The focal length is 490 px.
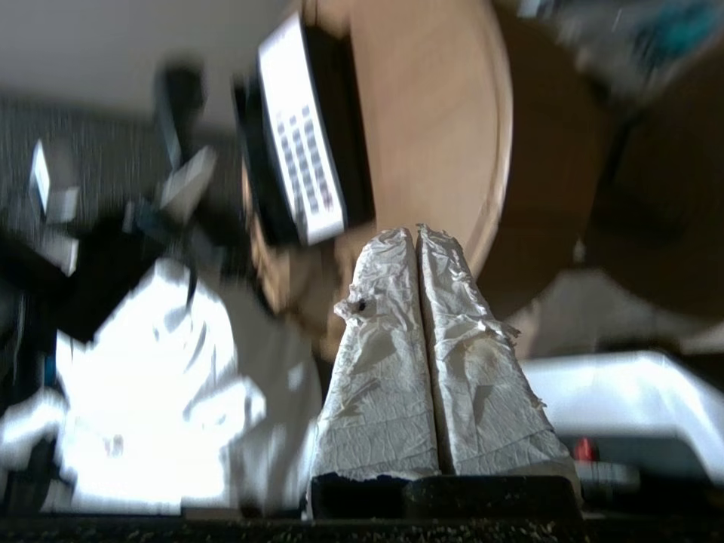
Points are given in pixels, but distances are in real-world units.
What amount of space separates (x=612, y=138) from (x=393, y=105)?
0.688 meters

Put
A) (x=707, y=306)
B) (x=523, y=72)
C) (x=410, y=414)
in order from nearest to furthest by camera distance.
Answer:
(x=410, y=414) < (x=523, y=72) < (x=707, y=306)

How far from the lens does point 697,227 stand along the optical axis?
0.821 m

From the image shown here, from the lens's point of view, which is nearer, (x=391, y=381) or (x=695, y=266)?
(x=391, y=381)

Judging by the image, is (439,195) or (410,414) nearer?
(410,414)

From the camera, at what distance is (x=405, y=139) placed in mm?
422

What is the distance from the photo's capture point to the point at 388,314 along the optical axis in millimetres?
96

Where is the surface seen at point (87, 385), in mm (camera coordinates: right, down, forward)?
(-586, 243, 1043)

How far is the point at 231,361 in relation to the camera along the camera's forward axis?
85.5cm

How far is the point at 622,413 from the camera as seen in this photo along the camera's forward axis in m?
0.639

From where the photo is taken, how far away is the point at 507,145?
0.337 metres

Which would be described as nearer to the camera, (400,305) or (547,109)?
(400,305)

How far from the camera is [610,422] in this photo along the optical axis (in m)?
0.650

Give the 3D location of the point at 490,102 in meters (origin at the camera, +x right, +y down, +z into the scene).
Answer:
(0.092, -0.121, 0.346)

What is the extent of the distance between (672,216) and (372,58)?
2.270 ft

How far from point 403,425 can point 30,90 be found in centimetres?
89.8

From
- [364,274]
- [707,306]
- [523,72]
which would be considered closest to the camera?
[364,274]

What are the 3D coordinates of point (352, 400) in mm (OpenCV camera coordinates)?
(-2, 21, 81)

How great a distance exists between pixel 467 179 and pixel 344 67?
0.184m

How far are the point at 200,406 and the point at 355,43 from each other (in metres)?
0.640

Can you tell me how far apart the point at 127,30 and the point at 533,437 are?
0.751 meters

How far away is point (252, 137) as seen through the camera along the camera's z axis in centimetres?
51.8

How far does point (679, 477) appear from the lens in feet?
1.901
